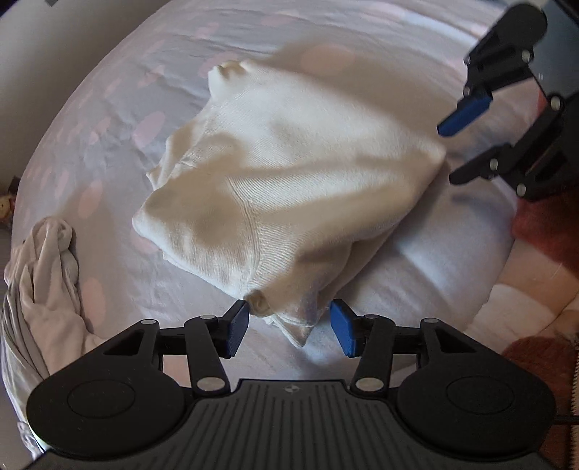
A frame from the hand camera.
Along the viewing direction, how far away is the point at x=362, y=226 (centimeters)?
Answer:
16.0
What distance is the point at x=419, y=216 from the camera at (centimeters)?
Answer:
20.1
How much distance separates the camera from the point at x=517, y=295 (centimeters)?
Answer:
14.3
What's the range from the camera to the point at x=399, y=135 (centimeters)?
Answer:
17.5
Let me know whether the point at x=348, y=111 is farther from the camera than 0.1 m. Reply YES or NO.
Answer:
YES
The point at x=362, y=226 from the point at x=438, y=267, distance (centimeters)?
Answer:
8.2
